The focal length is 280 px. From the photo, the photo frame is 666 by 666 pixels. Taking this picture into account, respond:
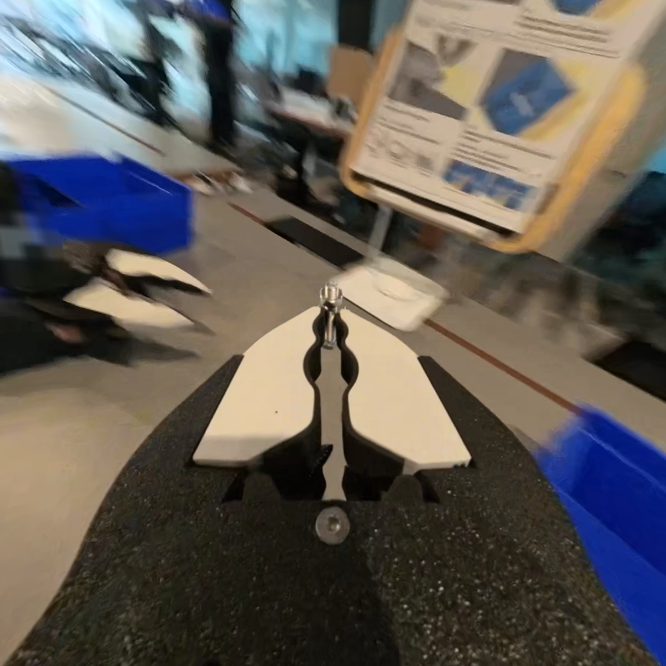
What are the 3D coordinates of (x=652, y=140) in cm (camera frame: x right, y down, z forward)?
(274.4, -165.1, 239.8)

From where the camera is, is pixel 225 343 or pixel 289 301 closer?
pixel 225 343

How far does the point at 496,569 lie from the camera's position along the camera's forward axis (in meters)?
0.04

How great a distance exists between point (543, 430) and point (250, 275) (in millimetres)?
506

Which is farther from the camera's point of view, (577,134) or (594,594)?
(577,134)

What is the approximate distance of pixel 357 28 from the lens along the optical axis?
5.039ft

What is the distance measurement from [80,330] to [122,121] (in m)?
1.16

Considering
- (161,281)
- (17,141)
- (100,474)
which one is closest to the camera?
(100,474)

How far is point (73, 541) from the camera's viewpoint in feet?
0.67

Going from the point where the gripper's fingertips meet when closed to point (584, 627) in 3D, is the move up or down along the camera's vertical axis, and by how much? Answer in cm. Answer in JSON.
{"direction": "down", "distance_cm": 5.0}

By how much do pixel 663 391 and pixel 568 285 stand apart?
95.49 inches

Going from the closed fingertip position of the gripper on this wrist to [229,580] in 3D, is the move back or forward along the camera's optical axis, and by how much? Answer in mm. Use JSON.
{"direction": "back", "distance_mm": 101}

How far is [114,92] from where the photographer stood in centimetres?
367.4

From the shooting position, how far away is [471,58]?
37.9cm

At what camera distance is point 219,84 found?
2.87m

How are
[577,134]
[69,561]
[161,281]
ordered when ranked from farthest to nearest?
[577,134]
[161,281]
[69,561]

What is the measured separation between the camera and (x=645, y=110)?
92.77 inches

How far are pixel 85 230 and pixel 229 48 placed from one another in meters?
3.56

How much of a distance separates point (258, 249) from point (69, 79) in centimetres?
576.6

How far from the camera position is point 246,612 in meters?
0.04

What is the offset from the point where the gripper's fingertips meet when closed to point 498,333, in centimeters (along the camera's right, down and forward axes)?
(31.5, 1.1, 39.0)

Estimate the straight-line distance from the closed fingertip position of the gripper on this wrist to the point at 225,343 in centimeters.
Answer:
27.1

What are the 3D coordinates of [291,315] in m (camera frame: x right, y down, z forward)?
(-0.066, -0.027, 0.443)

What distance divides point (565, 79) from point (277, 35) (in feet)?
18.60

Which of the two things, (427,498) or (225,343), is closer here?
(427,498)

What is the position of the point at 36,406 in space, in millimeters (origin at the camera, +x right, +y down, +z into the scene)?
(-280, 69, 264)

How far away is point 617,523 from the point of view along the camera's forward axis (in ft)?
0.93
